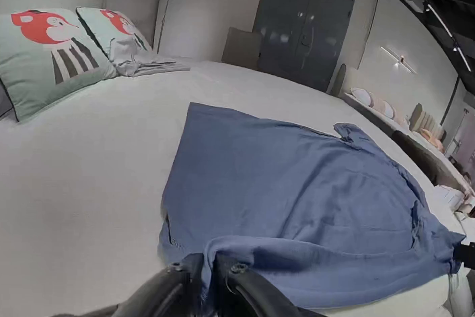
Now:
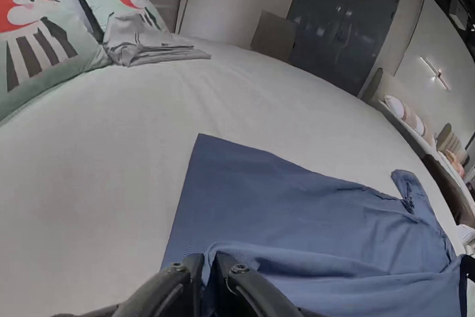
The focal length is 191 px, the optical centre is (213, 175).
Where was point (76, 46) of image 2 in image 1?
[97, 60]
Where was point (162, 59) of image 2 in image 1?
[155, 72]
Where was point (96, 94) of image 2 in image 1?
[119, 90]
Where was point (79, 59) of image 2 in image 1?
[100, 70]
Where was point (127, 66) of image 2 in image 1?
[132, 77]
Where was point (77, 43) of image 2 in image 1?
[98, 59]
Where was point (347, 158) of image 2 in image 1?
[291, 117]
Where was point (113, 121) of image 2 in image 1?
[137, 101]
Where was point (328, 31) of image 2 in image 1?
[292, 37]
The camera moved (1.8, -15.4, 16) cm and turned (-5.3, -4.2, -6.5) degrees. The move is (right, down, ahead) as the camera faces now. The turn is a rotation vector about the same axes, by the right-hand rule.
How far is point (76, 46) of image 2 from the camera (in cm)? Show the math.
Match in image 1: (97, 60)
Lens distortion: too large to triangulate
Estimated depth ~ 28.4 cm
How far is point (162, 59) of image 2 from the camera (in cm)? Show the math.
Match in image 1: (155, 72)
Lens distortion: too large to triangulate
Estimated depth ~ 46.5 cm
